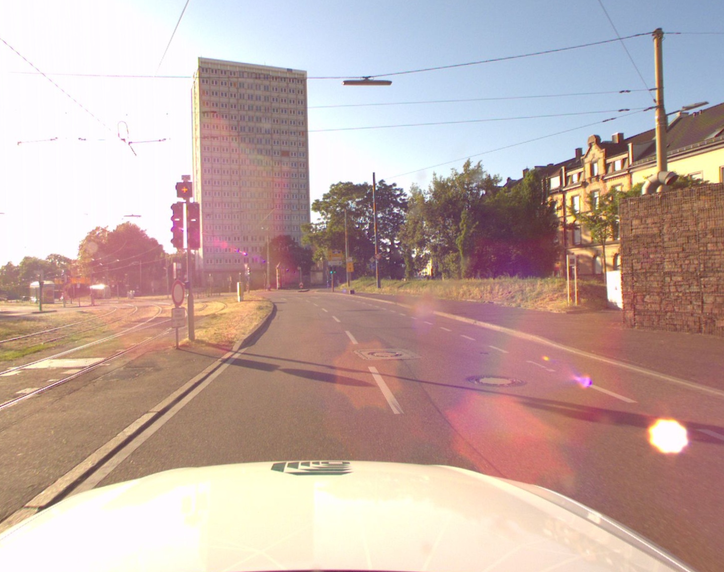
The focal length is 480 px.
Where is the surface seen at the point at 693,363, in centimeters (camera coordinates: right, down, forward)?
(545, 128, 884)

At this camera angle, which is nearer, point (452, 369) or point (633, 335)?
point (452, 369)

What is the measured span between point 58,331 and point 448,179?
40095mm

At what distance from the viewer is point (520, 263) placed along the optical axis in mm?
48140

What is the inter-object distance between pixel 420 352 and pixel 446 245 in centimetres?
3944

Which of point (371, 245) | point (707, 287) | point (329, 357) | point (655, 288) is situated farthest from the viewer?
point (371, 245)

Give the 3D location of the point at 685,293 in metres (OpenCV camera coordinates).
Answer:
(7.76, 0.18, 12.84)

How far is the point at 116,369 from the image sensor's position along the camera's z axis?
8358mm

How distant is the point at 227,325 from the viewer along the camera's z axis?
16.3 meters

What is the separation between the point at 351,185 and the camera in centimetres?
8005

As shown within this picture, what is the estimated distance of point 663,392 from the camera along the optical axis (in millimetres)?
6869

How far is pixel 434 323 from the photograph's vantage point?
54.9 ft

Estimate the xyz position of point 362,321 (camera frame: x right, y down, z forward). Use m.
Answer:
(-0.08, 1.26, 17.89)

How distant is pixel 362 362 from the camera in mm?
8958

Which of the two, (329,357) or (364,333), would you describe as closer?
(329,357)

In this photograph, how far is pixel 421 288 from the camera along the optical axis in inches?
1448

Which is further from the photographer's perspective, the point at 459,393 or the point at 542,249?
the point at 542,249

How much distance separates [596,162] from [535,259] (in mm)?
18274

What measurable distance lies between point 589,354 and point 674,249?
4991 mm

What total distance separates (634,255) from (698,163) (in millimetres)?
37240

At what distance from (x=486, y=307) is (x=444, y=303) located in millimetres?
4116

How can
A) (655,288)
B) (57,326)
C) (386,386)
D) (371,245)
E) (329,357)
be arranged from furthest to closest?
(371,245), (57,326), (655,288), (329,357), (386,386)

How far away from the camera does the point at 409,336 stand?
509 inches
